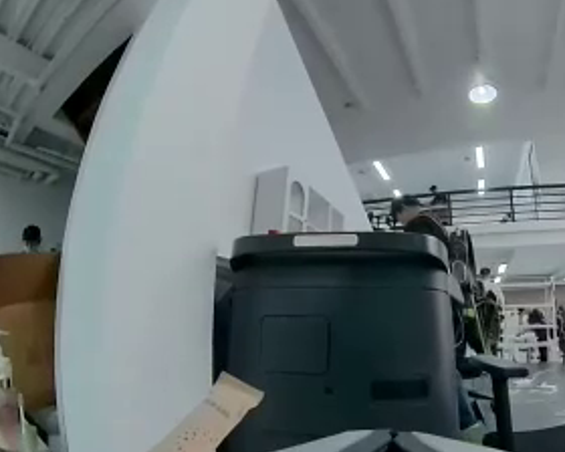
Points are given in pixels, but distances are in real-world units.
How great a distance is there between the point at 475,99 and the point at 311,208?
433.6 cm

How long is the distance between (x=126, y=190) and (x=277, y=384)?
1.504 ft

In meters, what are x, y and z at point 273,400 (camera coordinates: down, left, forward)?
(0.355, 0.038, 0.588)

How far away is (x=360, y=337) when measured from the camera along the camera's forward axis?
0.560 meters

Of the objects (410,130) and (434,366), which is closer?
(434,366)

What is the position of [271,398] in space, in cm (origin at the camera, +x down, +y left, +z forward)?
(35.2, 4.2, 59.1)

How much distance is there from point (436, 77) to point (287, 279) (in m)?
5.666

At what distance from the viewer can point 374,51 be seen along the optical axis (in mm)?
4957

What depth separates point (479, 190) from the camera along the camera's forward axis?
490.7 centimetres

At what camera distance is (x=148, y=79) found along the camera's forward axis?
60.2cm

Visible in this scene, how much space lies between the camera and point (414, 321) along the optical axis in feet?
1.772

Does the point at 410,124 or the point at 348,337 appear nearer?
the point at 348,337

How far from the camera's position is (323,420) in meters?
0.532

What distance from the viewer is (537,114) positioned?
4172 millimetres

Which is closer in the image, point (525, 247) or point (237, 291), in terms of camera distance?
point (237, 291)

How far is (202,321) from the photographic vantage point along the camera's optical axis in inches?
25.01

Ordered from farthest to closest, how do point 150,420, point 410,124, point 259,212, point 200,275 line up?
point 410,124
point 259,212
point 200,275
point 150,420

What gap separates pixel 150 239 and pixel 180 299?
0.126 meters

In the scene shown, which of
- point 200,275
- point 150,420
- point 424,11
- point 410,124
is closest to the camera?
point 150,420

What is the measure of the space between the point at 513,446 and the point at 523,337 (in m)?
5.124

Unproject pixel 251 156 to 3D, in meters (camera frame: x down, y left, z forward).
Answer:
(-0.503, 0.234, 2.340)

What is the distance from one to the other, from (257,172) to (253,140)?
0.250 m

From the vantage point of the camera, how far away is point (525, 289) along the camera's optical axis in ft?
14.055
